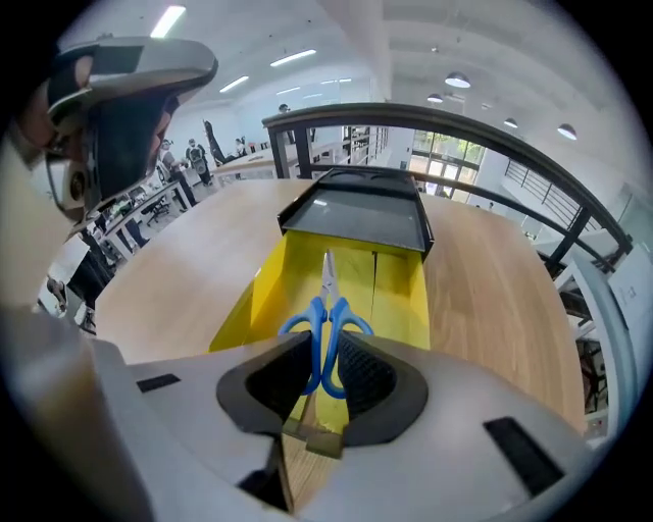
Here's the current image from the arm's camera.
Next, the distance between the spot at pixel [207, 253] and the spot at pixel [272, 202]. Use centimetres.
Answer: 22.5 centimetres.
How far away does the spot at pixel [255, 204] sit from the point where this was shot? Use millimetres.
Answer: 418 millimetres.
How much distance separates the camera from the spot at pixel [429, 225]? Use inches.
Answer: 6.6 inches.
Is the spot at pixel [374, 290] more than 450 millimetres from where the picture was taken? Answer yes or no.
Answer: No.
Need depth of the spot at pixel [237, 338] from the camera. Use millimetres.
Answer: 150 millimetres.
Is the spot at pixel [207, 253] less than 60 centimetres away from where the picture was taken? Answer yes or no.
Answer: Yes.
